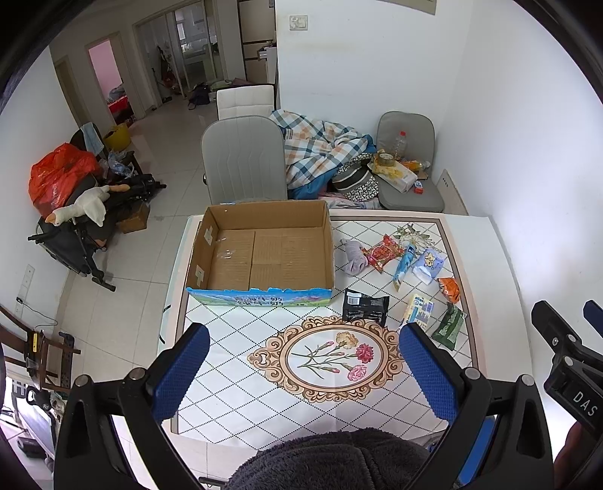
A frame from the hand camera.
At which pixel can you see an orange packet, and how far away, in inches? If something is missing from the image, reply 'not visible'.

[449, 289], 21.0 inches

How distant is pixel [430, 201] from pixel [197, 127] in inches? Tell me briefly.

They're about 111.1 inches apart.

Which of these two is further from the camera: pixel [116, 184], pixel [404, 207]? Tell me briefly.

It's pixel [116, 184].

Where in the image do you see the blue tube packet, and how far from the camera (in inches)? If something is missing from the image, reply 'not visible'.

[404, 264], 22.9 inches

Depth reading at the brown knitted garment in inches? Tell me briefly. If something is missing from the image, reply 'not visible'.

not visible

